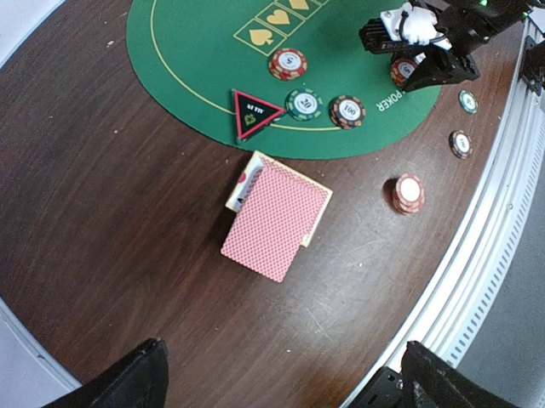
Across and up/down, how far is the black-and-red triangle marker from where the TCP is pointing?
0.029 metres to the left and 0.063 metres up should do it.
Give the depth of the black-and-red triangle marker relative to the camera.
That's 0.299 metres.
